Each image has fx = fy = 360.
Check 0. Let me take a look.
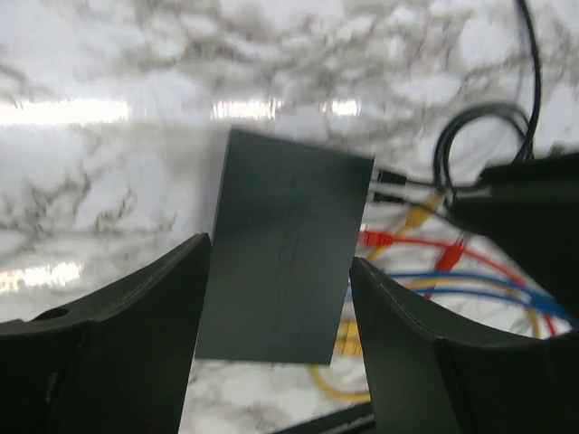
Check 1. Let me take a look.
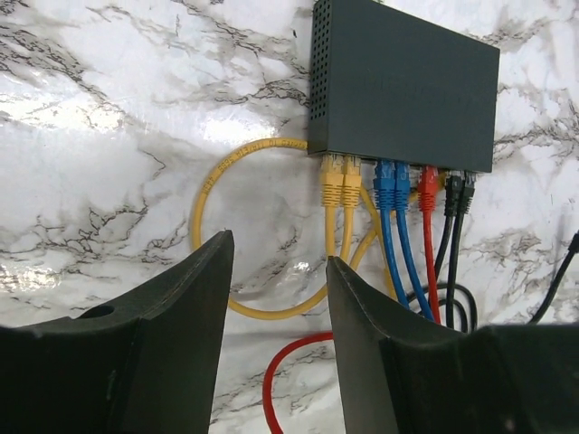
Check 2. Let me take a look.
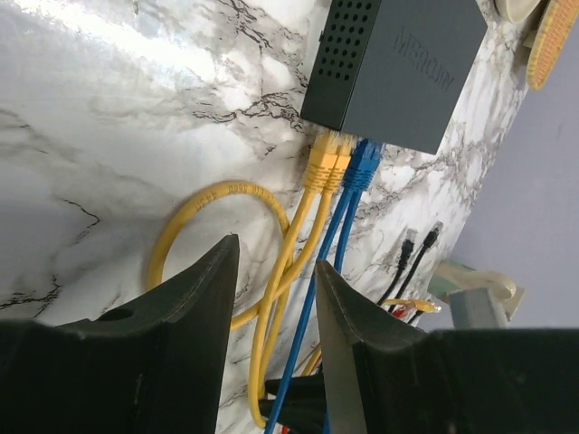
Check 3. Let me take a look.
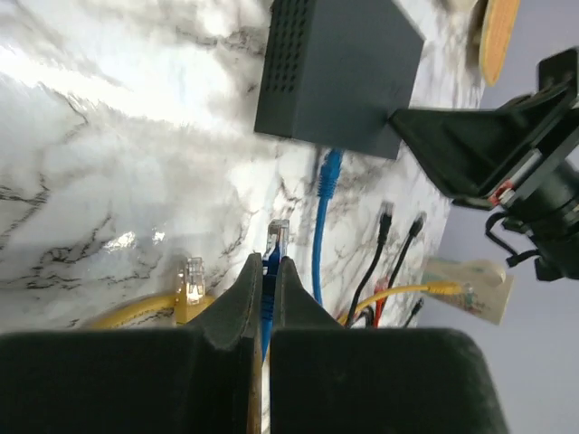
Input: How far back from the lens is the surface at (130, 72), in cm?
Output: 12.6
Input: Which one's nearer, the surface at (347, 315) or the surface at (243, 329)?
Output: surface at (243, 329)
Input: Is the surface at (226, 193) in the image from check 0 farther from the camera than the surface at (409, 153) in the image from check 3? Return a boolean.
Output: False
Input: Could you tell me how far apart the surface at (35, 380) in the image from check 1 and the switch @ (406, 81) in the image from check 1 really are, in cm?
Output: 25.5
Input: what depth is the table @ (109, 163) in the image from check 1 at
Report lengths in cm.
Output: 19.7
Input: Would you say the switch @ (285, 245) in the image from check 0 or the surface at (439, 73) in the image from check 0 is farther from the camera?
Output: surface at (439, 73) in the image from check 0
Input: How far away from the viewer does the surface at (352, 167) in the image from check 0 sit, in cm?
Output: 24.2
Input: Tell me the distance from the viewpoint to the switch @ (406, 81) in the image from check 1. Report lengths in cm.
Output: 24.2
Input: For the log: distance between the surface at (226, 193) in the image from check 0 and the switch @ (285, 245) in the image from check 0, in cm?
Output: 5.3
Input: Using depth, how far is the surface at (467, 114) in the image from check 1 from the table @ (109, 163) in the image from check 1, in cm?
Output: 25.4
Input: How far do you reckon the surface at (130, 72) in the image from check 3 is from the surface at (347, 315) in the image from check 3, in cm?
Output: 28.8
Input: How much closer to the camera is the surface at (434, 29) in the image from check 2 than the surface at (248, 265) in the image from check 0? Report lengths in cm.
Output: 4.9
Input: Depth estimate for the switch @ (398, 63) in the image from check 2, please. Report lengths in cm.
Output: 17.6
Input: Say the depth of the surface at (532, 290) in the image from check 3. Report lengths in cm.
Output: 65.6
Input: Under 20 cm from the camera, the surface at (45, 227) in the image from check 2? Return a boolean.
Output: True
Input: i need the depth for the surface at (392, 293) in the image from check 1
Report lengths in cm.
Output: 30.5
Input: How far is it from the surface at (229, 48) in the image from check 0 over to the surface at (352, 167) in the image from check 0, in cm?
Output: 11.3
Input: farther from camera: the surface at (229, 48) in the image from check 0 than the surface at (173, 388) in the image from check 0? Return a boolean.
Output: True
